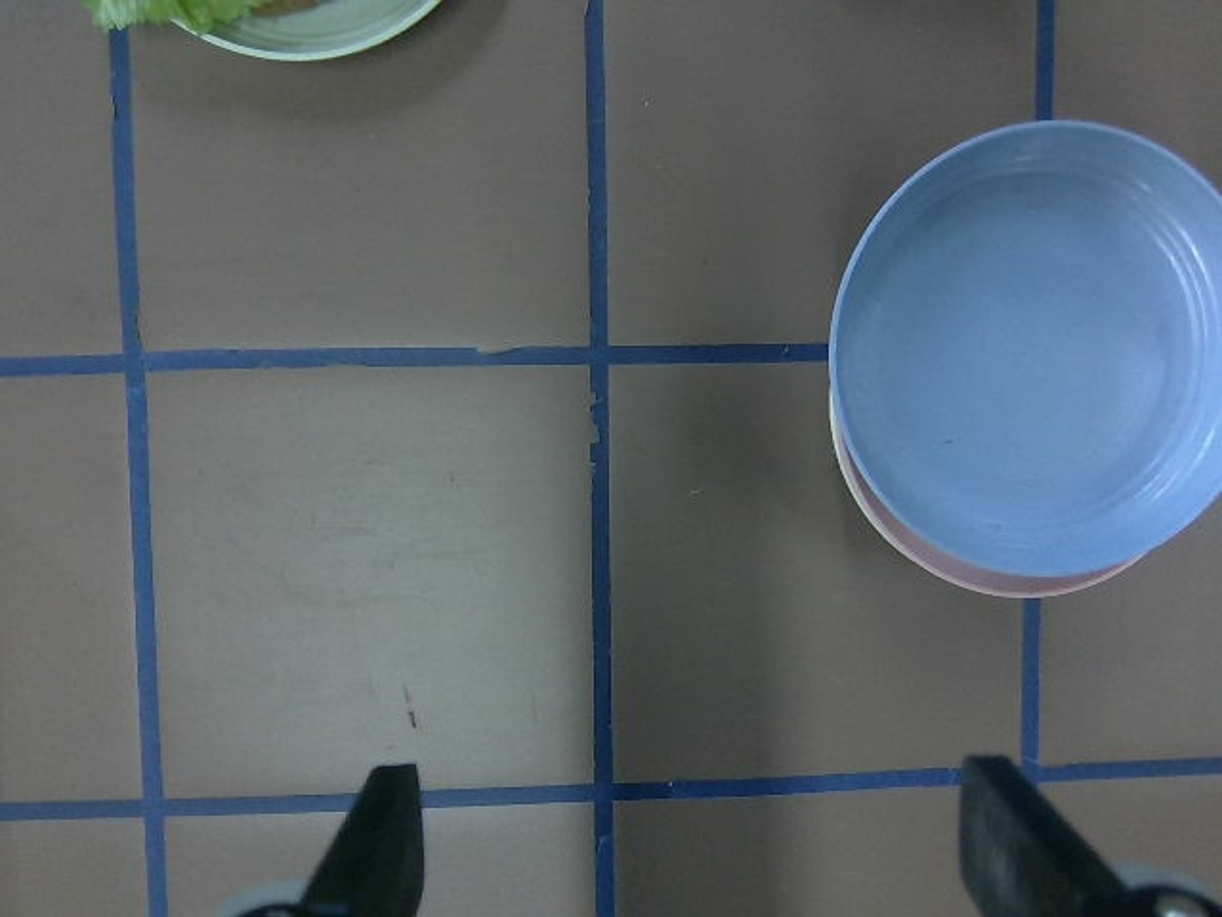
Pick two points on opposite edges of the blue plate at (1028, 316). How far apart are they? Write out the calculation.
Physical size ≈ 21.6 cm
Edge pixels: (1026, 125), (1026, 574)
Apparent size = 574 − 125 = 449 px
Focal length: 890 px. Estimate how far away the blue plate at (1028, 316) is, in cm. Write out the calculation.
Distance from the camera = focal length × physical size / apparent size = 890 × 21.6 / 449 = 42.8 cm
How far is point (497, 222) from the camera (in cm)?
46.9
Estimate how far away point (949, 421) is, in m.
0.459
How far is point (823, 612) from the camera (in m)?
0.492
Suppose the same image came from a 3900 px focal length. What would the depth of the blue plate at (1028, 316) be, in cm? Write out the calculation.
Distance from the camera = focal length × physical size / apparent size = 3900 × 21.6 / 449 = 187.6 cm
